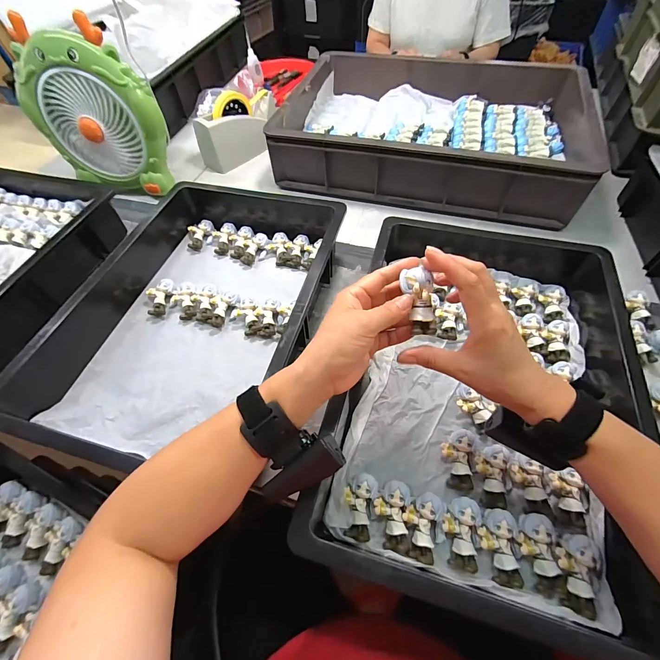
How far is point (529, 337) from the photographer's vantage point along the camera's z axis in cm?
43.3

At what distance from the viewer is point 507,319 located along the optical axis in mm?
261

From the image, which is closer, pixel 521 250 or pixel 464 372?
pixel 464 372

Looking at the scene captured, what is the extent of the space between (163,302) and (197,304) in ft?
0.179

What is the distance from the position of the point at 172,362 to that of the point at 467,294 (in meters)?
0.385

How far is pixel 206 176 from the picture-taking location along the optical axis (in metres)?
0.685

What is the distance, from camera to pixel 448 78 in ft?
2.319

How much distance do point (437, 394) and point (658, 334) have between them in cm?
29.2

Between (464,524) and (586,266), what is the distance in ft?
1.207

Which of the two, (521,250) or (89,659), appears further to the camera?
(521,250)

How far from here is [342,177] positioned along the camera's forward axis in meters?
0.609

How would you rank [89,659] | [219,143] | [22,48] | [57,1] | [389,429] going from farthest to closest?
[57,1], [219,143], [22,48], [389,429], [89,659]

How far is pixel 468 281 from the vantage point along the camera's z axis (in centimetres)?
25.2

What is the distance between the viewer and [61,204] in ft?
1.863

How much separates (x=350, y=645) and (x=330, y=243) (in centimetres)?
46.7

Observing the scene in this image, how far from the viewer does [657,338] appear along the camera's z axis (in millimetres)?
413

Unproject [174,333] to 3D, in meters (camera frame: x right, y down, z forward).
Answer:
(-0.226, 0.005, 0.471)

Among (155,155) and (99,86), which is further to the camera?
(155,155)

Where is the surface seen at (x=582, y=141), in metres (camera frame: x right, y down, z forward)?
(0.423, -0.316, 0.543)

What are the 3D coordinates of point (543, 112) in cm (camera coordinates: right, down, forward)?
(43.0, -43.7, 65.2)

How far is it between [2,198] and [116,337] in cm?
38.5

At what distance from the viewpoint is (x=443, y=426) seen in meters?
0.393

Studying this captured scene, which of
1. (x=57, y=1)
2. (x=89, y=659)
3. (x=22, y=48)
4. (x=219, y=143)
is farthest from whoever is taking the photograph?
(x=57, y=1)
